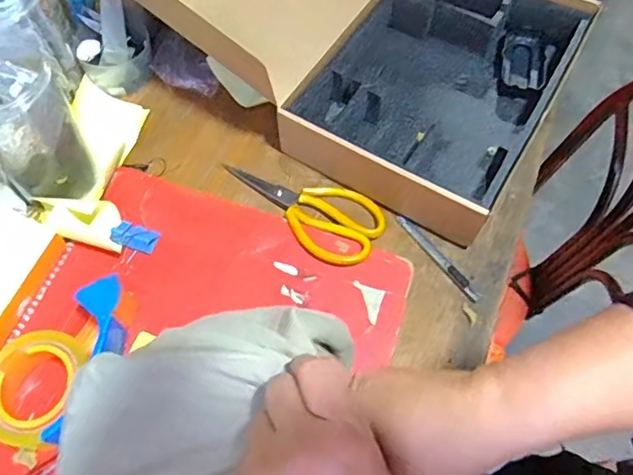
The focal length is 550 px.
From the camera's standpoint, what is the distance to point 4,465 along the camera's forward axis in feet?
1.70

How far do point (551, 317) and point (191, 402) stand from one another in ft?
2.16

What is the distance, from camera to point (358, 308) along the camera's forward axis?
0.60 meters

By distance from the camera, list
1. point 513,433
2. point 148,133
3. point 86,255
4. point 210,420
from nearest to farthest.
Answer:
point 513,433 < point 210,420 < point 86,255 < point 148,133

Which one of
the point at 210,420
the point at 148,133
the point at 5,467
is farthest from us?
the point at 148,133

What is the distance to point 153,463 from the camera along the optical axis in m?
0.33

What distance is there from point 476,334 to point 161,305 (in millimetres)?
327

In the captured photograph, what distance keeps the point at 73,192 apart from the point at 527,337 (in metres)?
0.70

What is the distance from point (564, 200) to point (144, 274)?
46.24 inches

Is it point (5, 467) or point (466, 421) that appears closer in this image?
point (466, 421)

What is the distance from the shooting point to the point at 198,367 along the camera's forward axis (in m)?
0.33

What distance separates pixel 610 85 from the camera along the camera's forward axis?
1728mm

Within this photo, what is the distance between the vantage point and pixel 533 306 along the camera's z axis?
0.94 meters

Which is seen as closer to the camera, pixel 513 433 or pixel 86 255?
pixel 513 433

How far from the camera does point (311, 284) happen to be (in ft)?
2.00

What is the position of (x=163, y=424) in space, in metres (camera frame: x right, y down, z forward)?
(-0.090, 0.106, 0.330)

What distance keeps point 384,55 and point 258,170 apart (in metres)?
0.23

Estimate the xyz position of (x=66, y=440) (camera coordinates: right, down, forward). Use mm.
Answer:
(-153, 121, 343)

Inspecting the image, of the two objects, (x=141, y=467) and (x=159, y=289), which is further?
(x=159, y=289)

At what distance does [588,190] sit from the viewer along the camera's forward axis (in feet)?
4.64

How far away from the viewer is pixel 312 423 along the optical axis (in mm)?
261

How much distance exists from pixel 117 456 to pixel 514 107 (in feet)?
1.95

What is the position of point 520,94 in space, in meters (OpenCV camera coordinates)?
(0.257, -0.184, 0.699)
